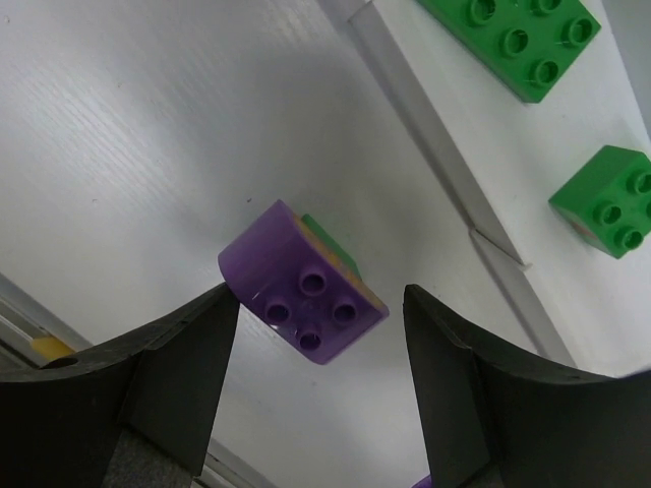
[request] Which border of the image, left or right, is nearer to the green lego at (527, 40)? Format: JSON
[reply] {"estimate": "right"}
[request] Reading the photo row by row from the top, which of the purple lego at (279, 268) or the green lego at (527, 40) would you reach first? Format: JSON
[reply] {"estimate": "the green lego"}
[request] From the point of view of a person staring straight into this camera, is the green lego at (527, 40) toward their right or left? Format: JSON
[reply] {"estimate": "left"}
